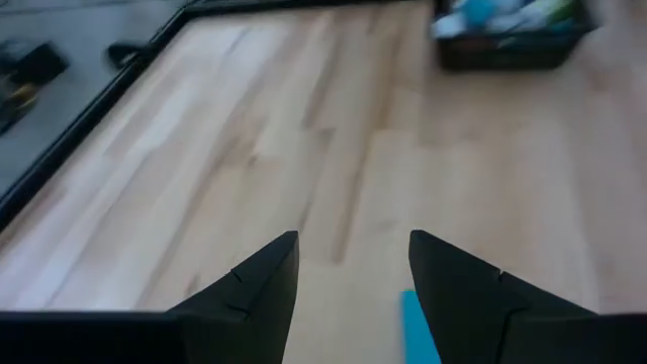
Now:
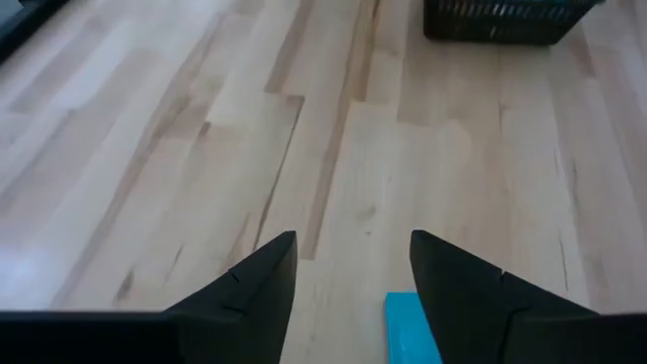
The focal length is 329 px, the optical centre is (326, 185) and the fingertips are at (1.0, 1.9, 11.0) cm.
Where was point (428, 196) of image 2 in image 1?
[442, 208]
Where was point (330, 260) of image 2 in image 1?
[354, 266]
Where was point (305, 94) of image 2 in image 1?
[335, 127]
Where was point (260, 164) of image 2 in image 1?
[297, 187]
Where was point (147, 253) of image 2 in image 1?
[207, 262]
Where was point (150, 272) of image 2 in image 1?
[209, 278]
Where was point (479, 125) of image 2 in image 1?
[490, 143]
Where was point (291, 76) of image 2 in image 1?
[323, 113]
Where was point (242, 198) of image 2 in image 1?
[282, 216]
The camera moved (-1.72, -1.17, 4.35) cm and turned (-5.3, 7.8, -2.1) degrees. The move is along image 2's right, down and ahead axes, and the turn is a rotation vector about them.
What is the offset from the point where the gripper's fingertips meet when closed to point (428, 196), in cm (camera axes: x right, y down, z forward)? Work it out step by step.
Same point in image 1: (442, 208)
Lens distortion: small
Without the rotation = (442, 208) rotated by (5.3, -7.8, 2.1) degrees = (393, 180)
Parallax in x = 393 - 428 = -35 px
Pixels from centre = 393 - 326 = 67 px
Depth = (focal length × move right - pixels from centre × move ahead) / parallax = (329 × (-1.72) - 67 × 4.35) / (-35) = (-565.88 - 291.45) / (-35) = -857.33 / (-35) = 24.5 cm
Right of the camera = (x - centre x) × depth / focal length = (428 - 326) × 24.5 / 329 = 7.6 cm
Down from the camera = (y - centre y) × depth / focal length = (196 - 185) × 24.5 / 329 = 0.8 cm
Offset = (right, down, depth) - fingertips = (7.6, 0.8, 24.5) - (1.0, 1.9, 11.0) = (6.6, -1.1, 13.5) cm
Is that point where the fingertips would close? no
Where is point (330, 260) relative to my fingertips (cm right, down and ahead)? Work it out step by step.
Same point in image 1: (354, 266)
Lens distortion: small
Without the rotation = (354, 266) rotated by (5.3, -7.8, 2.1) degrees = (307, 234)
Parallax in y = 234 - 260 = -26 px
Pixels from centre = 234 - 185 = 49 px
Depth = (focal length × move down - pixels from centre × move ahead) / parallax = (329 × (-1.17) - 49 × 4.35) / (-26) = (-384.93 - 213.15) / (-26) = -598.08 / (-26) = 23.0 cm
Right of the camera = (x - centre x) × depth / focal length = (330 - 326) × 23.0 / 329 = 0.3 cm
Down from the camera = (y - centre y) × depth / focal length = (260 - 185) × 23.0 / 329 = 5.2 cm
Offset = (right, down, depth) - fingertips = (0.3, 5.2, 23.0) - (1.0, 1.9, 11.0) = (-0.7, 3.3, 12.0) cm
Is that point where the fingertips would close? no
